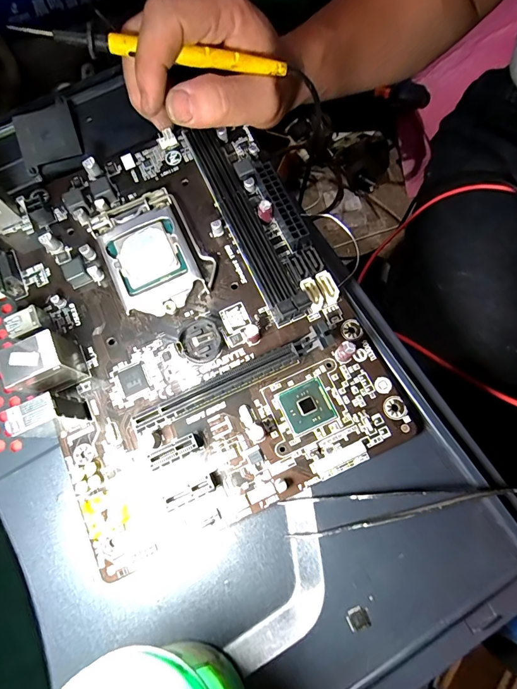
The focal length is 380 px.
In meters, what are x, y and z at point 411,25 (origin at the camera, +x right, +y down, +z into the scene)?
(0.116, -0.244, 0.298)

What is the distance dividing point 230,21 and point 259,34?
0.061 feet

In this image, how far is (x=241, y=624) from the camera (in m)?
0.17

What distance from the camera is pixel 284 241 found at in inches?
8.68

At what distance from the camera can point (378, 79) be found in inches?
12.64

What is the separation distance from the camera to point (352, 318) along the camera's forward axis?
206 millimetres

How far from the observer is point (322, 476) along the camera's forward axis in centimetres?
18.5

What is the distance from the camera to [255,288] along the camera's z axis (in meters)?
0.21

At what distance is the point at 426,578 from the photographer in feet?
0.57

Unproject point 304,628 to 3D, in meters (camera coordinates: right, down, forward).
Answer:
(0.020, 0.128, 0.170)

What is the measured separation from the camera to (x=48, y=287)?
8.66 inches

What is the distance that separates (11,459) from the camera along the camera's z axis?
0.20 m

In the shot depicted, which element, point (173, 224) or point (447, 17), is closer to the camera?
point (173, 224)

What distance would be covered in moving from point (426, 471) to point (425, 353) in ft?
0.34

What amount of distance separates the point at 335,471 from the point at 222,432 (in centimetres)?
5.9

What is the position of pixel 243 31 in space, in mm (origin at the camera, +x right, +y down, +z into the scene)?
(-9, -175, 215)

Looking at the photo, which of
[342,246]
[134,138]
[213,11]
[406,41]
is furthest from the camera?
[342,246]

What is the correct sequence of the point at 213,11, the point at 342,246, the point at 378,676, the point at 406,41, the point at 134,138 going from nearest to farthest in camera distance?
the point at 378,676
the point at 213,11
the point at 134,138
the point at 406,41
the point at 342,246

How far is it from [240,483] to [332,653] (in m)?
0.08

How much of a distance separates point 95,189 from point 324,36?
0.630ft

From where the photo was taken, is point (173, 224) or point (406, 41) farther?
point (406, 41)

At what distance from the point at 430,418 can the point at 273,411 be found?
0.260 feet

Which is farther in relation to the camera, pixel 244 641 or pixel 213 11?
pixel 213 11
